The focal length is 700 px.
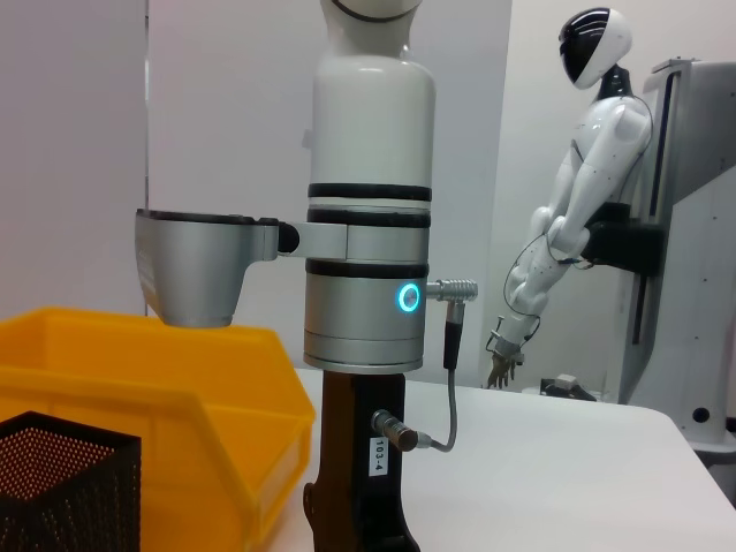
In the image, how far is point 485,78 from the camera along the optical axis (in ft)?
2.48

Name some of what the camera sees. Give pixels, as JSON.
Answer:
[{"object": "pen holder", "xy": [55, 473]}]

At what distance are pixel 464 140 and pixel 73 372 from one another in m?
0.46

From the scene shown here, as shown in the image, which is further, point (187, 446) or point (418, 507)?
point (418, 507)

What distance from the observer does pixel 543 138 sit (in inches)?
95.88

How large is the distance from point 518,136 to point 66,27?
1980mm

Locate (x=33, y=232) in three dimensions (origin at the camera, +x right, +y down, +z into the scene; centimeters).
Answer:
(-29.6, -3.9, 62.5)

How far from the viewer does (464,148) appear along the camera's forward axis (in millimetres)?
770

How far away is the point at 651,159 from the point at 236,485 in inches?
70.99

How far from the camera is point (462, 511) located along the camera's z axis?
1.657 ft

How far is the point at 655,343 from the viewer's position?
192.1 centimetres

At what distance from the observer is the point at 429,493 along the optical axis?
526 millimetres

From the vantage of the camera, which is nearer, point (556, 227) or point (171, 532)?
point (171, 532)

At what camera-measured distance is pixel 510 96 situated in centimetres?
243.1

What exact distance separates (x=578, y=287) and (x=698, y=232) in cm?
64.6

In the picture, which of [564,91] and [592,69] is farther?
[564,91]

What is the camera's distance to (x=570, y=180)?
79.47 inches

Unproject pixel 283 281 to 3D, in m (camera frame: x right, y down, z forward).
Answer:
(-0.098, 0.007, 0.816)
